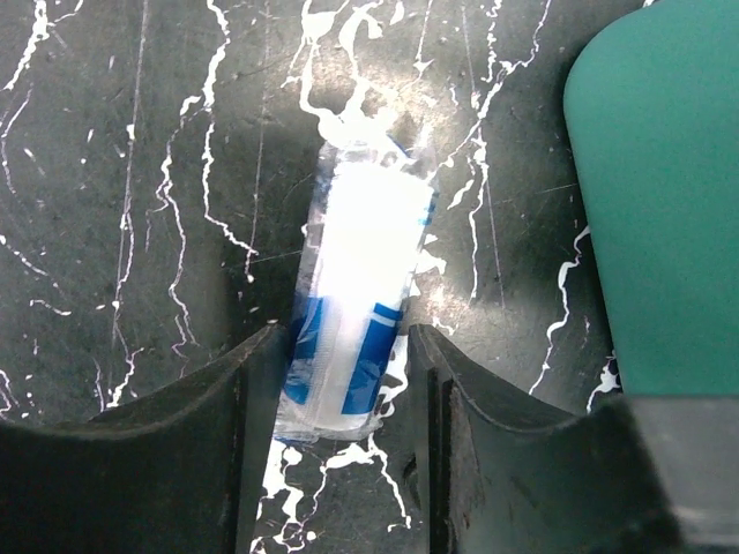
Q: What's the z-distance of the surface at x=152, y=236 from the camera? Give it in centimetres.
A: 15.0 cm
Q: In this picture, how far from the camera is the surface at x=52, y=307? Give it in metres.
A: 0.155 m
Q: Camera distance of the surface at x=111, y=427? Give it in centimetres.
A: 6.4 cm
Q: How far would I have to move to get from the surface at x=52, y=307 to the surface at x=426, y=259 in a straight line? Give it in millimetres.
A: 131 mm
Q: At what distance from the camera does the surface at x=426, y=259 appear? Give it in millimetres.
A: 161 mm
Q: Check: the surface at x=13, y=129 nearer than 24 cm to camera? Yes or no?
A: Yes
